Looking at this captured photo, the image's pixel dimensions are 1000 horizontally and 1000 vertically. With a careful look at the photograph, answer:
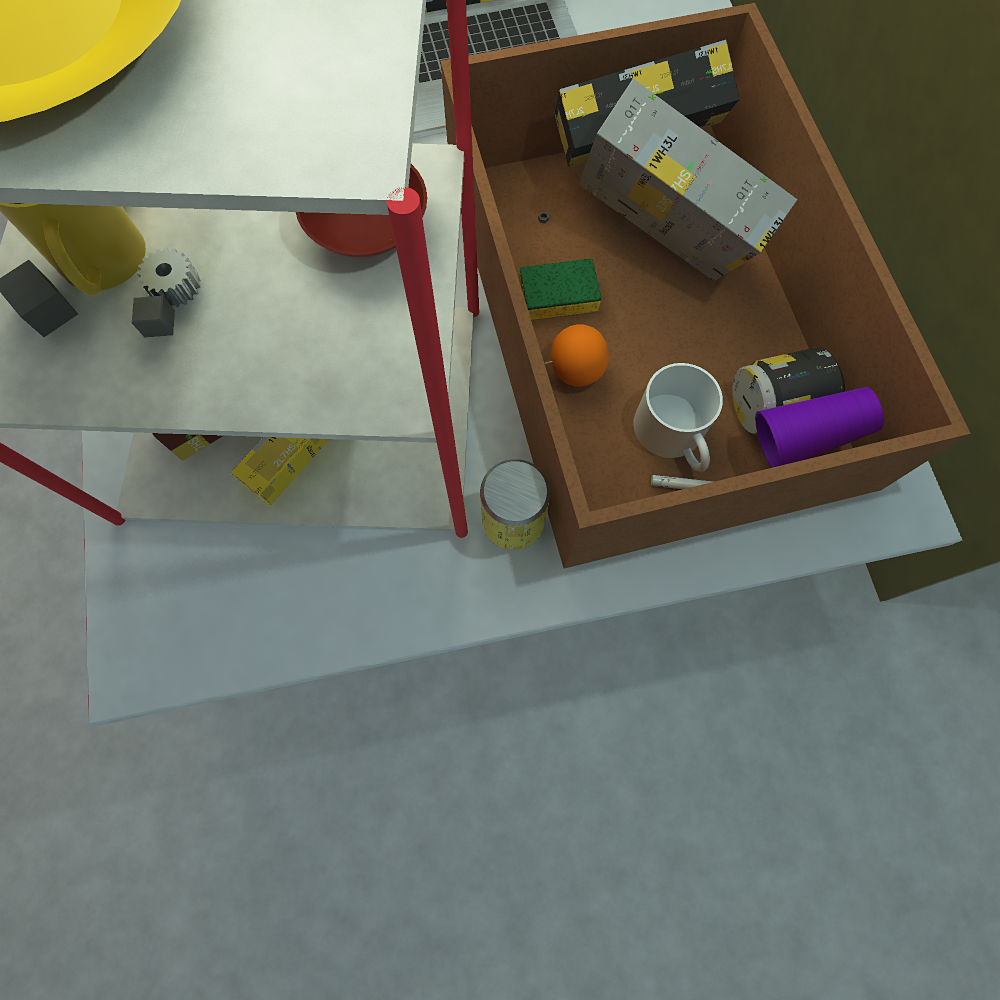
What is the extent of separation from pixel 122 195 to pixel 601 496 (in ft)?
2.027

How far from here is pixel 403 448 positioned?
0.858 meters

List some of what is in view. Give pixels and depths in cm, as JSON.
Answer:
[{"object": "cup", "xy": [817, 425], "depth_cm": 74.6}, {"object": "jar", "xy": [784, 382], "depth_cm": 79.6}]

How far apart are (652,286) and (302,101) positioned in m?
0.682

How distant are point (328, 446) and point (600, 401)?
13.46 inches

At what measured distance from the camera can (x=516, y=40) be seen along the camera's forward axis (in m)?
1.064

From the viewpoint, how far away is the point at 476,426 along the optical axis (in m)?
0.878

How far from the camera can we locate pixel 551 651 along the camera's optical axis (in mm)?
1414

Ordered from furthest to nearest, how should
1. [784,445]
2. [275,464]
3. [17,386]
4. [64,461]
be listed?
[64,461] > [275,464] > [784,445] > [17,386]

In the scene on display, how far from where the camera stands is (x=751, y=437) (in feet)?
2.858

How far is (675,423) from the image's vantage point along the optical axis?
87.2 cm

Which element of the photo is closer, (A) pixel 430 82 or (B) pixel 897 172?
(A) pixel 430 82

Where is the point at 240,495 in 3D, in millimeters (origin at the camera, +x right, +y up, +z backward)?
(-309, 5, -838)

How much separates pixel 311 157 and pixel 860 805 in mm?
1459

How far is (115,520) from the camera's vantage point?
821 mm

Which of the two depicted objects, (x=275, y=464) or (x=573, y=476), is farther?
(x=275, y=464)

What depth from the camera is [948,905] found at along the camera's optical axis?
1.274 m

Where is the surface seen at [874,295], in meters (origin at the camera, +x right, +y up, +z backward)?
(0.406, 0.222, -0.763)
